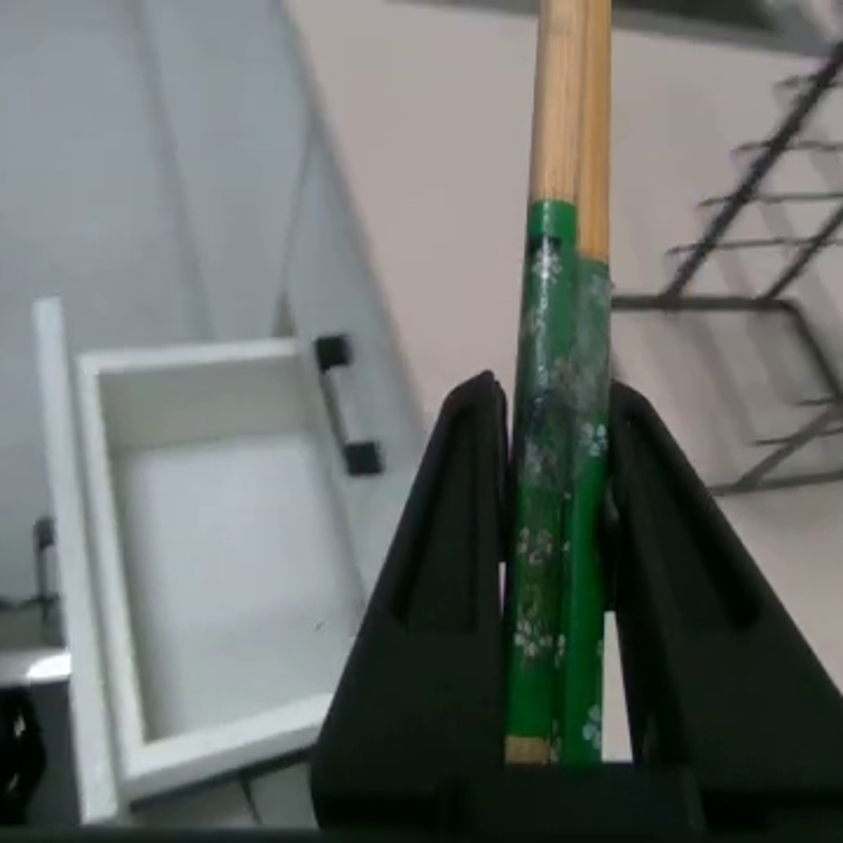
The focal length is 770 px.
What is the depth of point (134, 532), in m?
0.65
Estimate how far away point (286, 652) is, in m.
0.63
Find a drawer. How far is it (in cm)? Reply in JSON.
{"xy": [200, 457], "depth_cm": 67.9}
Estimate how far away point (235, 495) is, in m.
0.68
